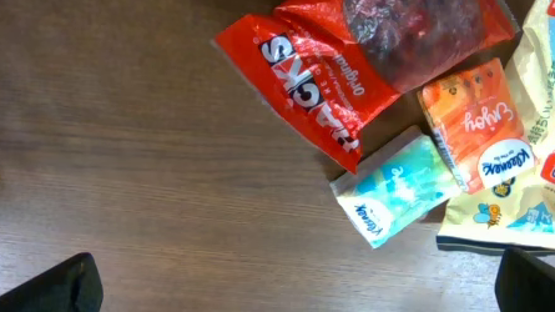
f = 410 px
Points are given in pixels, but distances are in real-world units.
What's the straight distance from the spot at (223, 190) over to the spot at (202, 117)? Roughly 5.5 centimeters.
Tell me the distance between the camera and the spot at (97, 124). Roughly 27.1 centimeters.
What is the distance between the camera and the spot at (503, 172)? Roughly 24.5 centimeters.
How far away from the viewer does the spot at (420, 237) sit? Roughly 31.6 centimeters.
